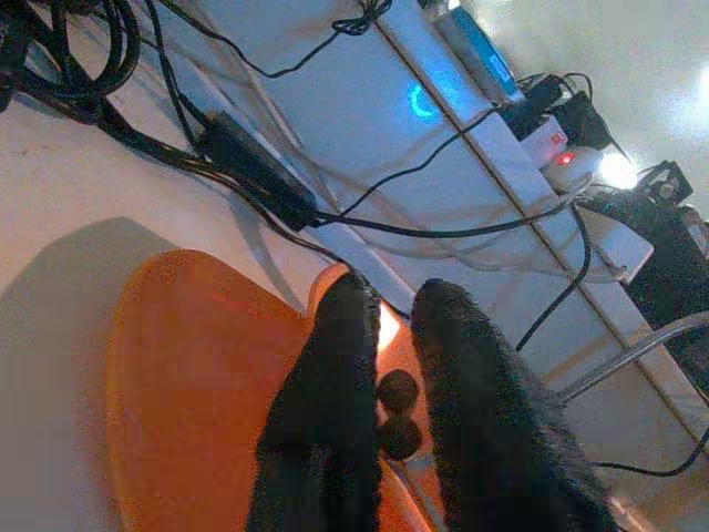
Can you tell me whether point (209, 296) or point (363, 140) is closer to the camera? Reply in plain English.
Of point (209, 296) and point (363, 140), the camera is closer to point (209, 296).
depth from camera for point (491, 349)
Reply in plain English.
The distance from the camera to point (491, 349) is 7.1cm.
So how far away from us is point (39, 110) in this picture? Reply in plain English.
Along the camera's viewing axis, point (39, 110) is 23.7cm out.
